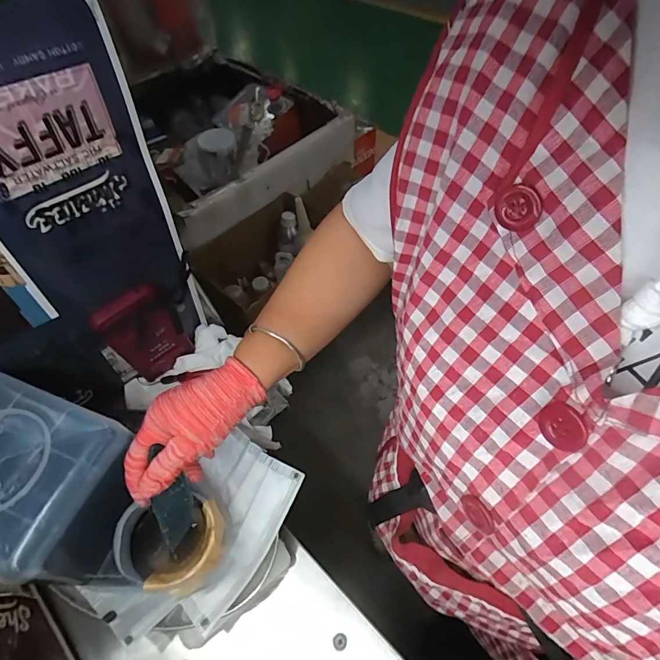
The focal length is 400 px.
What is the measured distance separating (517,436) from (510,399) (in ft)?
0.064

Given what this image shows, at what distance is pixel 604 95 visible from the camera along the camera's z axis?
0.178 m

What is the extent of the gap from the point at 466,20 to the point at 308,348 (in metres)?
0.262

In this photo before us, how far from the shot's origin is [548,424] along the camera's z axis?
198 millimetres

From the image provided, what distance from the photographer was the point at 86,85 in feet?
1.003

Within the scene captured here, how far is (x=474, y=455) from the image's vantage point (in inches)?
9.04

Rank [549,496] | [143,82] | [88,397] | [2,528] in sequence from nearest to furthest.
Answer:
[549,496]
[2,528]
[88,397]
[143,82]

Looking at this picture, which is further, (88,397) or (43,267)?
(88,397)

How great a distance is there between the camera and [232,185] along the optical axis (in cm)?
119.0

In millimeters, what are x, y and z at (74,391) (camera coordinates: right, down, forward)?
(-319, 77, 494)

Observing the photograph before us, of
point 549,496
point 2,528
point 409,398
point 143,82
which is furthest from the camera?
point 143,82

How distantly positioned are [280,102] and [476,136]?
142.7 centimetres

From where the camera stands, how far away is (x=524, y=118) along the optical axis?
20.2cm

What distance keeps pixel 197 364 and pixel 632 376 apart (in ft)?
1.641

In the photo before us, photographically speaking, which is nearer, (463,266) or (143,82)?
(463,266)

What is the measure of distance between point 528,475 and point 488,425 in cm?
3.1

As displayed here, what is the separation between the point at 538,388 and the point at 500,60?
0.171 metres

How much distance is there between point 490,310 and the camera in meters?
0.223

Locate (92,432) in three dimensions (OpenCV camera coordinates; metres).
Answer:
(-0.205, 0.089, 0.342)

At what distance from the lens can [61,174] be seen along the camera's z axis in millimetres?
332

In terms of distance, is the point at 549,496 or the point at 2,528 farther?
the point at 2,528

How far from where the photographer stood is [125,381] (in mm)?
545

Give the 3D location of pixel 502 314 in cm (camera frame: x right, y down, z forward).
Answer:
(9.6, -0.9, 22.0)
